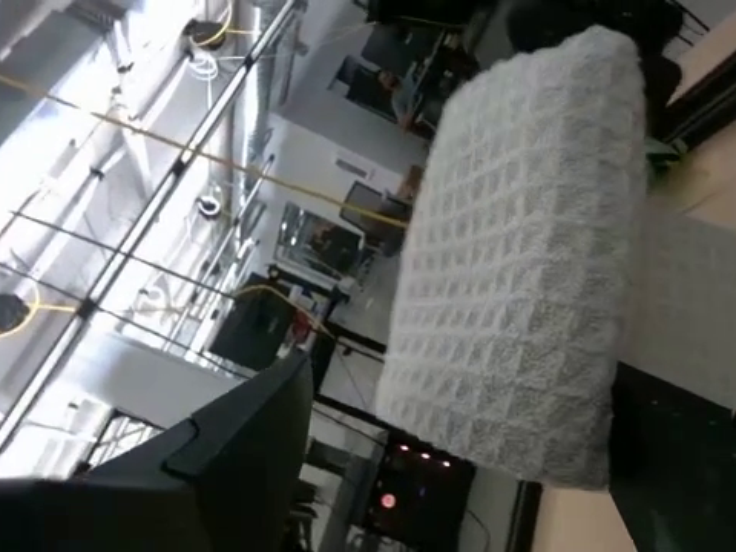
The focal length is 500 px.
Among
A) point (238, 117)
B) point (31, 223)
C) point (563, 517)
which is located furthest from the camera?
point (238, 117)

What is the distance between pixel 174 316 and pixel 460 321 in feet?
15.459

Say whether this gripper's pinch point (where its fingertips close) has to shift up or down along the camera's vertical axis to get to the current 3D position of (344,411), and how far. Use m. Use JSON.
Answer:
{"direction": "down", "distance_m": 0.794}

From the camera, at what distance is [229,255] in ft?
15.861

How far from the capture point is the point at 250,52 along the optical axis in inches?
181.55

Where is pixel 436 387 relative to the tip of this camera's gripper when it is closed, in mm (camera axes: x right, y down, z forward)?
(1, 6, 9)

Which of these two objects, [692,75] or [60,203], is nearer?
[692,75]

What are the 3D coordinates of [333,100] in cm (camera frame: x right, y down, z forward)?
(-37.3, -191.9, 546.7)

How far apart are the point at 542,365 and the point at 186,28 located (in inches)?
183.68

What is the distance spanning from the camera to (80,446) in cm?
398.0

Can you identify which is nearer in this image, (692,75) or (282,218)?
(692,75)

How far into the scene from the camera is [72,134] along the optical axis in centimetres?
343.7

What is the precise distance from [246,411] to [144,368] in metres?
4.263

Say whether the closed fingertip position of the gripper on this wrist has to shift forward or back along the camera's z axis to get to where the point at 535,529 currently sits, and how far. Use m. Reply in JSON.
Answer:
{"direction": "forward", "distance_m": 0.380}

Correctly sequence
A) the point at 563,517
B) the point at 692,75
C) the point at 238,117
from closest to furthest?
the point at 563,517 < the point at 692,75 < the point at 238,117

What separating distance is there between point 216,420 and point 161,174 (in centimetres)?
477.9

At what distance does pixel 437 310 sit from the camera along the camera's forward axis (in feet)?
0.418

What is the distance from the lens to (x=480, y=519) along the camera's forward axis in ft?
7.257

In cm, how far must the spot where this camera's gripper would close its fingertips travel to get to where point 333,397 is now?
308.7

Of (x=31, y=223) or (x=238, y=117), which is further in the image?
(x=238, y=117)

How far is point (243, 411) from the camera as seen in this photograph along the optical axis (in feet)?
0.254

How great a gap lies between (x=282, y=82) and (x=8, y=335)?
136.56 inches

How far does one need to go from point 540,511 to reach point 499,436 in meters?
0.477

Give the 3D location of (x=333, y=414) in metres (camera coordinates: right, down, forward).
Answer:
(-0.219, 0.891, 3.191)

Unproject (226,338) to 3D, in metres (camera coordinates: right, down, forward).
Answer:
(-0.815, 0.359, 2.900)

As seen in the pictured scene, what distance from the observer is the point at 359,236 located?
5.144 meters

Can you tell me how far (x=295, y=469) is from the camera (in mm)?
95
